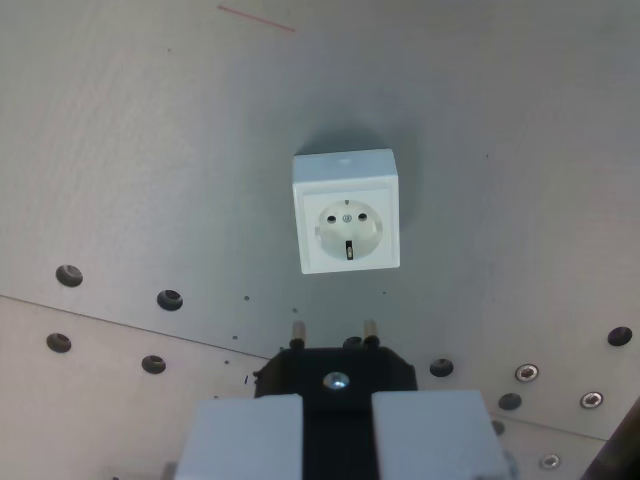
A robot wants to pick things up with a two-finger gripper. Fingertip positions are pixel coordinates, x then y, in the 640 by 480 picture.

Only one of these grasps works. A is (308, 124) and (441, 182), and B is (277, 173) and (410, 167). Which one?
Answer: B

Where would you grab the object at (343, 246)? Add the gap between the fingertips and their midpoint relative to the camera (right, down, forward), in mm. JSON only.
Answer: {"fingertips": [[280, 210], [412, 202]], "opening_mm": 82, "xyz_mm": [14, -25, 378]}

